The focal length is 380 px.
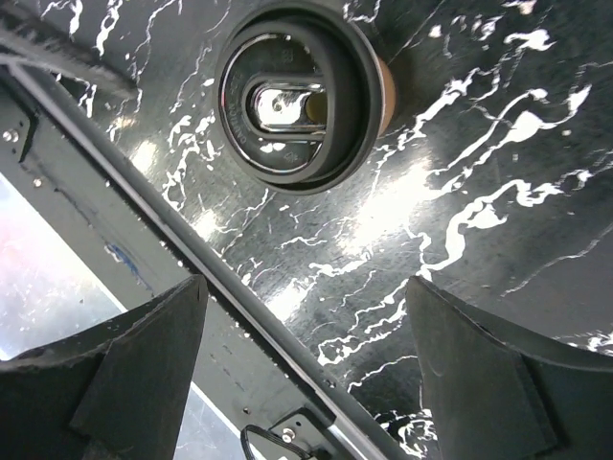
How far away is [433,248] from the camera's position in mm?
277

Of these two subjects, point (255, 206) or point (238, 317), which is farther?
point (238, 317)

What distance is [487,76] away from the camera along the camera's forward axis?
0.23 meters

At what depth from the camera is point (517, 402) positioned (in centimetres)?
7.0

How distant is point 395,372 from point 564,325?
0.14 m

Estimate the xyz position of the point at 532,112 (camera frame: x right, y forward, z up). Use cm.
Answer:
(13.4, 22.4, 7.3)

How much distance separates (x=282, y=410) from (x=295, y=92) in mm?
340

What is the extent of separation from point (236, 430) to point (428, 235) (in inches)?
13.05

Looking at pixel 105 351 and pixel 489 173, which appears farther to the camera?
pixel 489 173

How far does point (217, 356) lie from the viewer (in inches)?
16.04

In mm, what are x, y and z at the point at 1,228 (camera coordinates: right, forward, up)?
(-412, 495, 7)

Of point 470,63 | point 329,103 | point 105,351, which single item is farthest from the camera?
point 470,63

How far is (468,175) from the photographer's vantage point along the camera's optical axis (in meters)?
0.25

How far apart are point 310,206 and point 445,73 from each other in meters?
0.14

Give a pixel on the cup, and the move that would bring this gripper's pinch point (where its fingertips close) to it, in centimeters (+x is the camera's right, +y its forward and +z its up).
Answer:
(299, 94), offset (-0.3, 1.7, 8.1)

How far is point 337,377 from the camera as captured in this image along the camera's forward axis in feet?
1.16

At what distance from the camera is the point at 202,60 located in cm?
30.0

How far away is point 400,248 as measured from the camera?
11.30 inches
